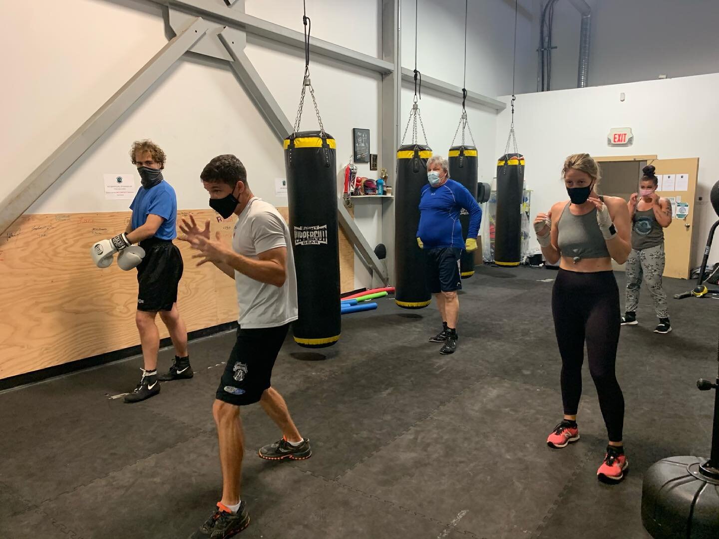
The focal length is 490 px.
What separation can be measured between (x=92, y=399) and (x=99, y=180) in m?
1.69

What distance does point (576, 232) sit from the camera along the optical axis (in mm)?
2289

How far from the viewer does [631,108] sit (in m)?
7.79

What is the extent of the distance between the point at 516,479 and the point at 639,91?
295 inches

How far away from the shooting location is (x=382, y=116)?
21.3 ft

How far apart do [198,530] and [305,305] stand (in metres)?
2.14

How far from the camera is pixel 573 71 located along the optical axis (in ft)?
32.6

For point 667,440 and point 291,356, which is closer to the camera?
point 667,440

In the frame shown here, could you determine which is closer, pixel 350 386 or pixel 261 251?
pixel 261 251

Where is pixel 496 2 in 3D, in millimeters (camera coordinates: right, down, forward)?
(2509, -4895, 9000)

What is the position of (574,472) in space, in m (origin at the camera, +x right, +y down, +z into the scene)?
(1.03, 0.98, 2.37)

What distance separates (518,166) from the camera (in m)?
7.02

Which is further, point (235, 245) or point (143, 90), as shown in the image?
point (143, 90)

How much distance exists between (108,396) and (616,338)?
313cm

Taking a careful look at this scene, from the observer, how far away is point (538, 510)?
210 centimetres

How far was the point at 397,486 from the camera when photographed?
2.29 meters

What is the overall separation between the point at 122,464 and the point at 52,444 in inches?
21.3

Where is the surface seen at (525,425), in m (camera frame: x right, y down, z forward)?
(0.96, 0.91, 2.87)

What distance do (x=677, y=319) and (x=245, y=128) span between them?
4.79 m

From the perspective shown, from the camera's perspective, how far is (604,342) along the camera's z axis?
86.4 inches

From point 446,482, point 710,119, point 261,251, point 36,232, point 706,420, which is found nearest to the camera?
point 261,251

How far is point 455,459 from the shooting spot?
2.51 m

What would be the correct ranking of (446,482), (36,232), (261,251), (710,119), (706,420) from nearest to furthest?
(261,251), (446,482), (706,420), (36,232), (710,119)
